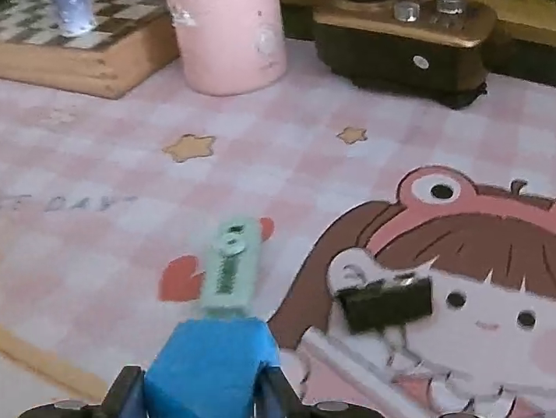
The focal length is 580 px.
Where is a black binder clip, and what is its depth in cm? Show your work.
Position in the image: (383, 309)
Opposite edges: (379, 279), (392, 327)
Size in pixels = √((392 − 379)² + (327 − 279)²) = 50 px
Real size ≈ 2.2 cm
Depth = focal length × real size / size in pixels = 580 × 2.2 / 50 = 25.5 cm
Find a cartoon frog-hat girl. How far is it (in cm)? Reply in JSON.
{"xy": [491, 257], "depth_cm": 27.2}
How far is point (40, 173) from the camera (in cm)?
40.9
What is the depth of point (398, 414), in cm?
22.3
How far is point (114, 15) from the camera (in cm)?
49.7
